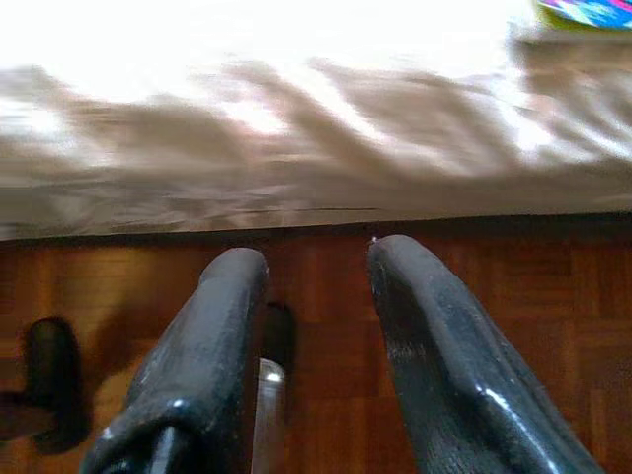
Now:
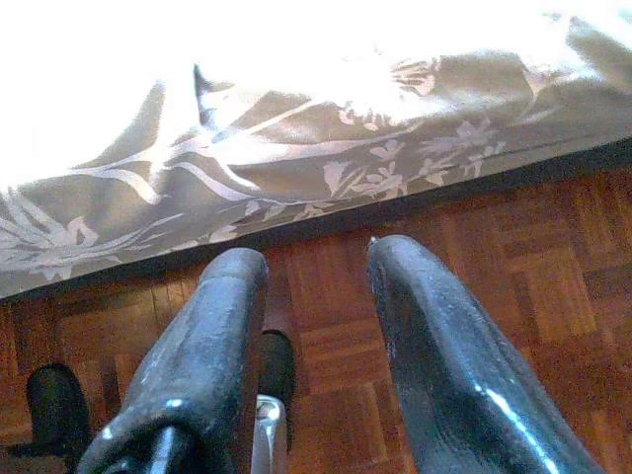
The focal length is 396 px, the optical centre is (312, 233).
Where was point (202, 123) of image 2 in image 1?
out of view
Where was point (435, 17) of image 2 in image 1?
[112, 82]
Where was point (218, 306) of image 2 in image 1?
on the gripper
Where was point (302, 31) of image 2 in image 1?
out of view
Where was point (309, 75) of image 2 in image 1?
out of view
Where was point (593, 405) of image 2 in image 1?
out of view
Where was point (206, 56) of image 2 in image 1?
out of view
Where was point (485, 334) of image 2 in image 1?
on the gripper
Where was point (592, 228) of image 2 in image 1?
hidden
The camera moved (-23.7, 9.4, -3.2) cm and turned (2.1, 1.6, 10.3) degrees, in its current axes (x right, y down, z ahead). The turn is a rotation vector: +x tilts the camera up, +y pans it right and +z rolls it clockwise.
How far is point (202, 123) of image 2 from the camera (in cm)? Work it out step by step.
In image 1: out of view, so can't triangulate
Depth ≈ 28.2 cm
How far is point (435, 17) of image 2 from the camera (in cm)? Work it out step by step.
In image 1: (112, 82)
Lens distortion: small
Corrected for the turn = (112, 82) rotated by (-2.1, -1.6, -10.3) degrees = (78, 135)
Shift in x = 78 - 435 = -357 px
Pixels from centre = 78 - 312 = -234 px
Depth = (focal length × move right - pixels from centre × move ahead) / shift = (396 × (-23.7) - (-234) × (-3.2)) / (-357) = (-9385.2 - 748.8) / (-357) = -10134 / (-357) = 28.4 cm
